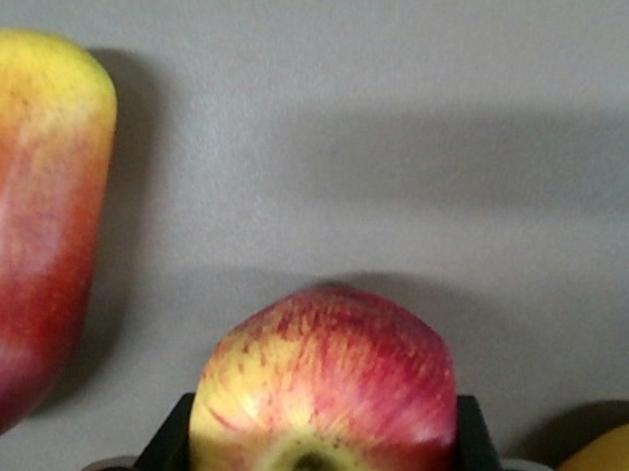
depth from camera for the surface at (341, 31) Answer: 0.181 metres
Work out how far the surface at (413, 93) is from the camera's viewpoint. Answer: 0.181 metres
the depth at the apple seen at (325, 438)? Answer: 0.130 metres
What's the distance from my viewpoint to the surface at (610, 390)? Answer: 0.186 metres
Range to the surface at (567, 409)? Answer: 0.188 metres
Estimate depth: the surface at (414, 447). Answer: 0.130 metres
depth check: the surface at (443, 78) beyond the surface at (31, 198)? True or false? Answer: true
